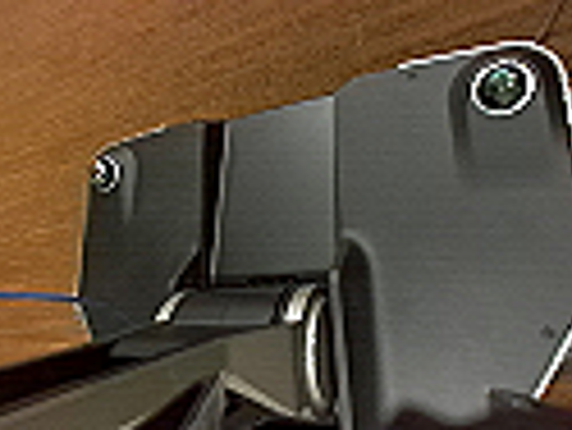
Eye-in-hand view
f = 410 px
What is the distance between the camera and pixel 116,80?
=> approx. 995mm
Depth of pixel 281,295 from the viewer?
=> approx. 377mm
Given pixel 267,253 and pixel 437,295, return the one closer to the camera.
=> pixel 437,295
how far away is pixel 372,249 from the camera in this shot
=> approx. 421mm
